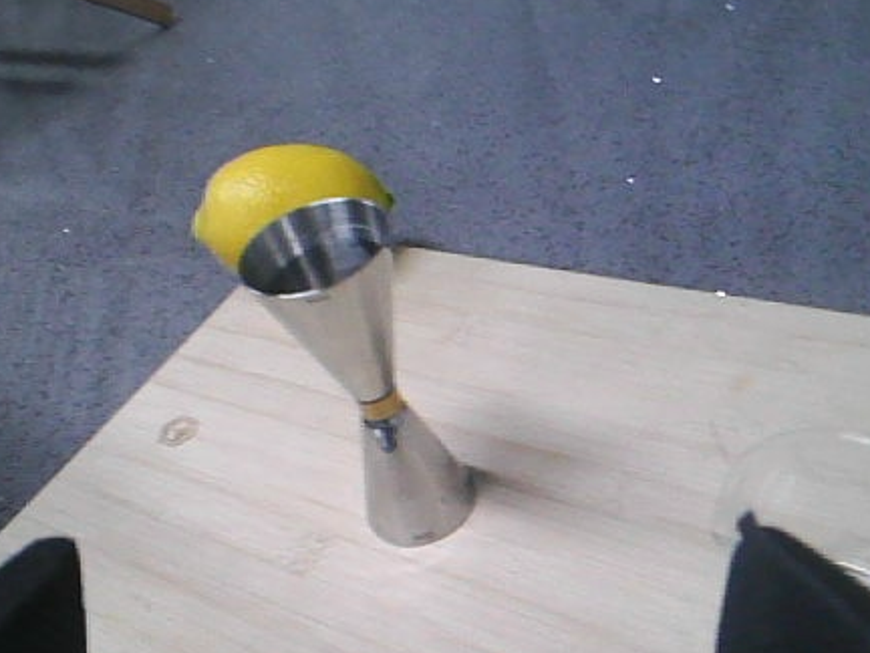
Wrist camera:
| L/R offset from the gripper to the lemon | left 0.063 metres |
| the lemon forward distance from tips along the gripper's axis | 0.330 metres |
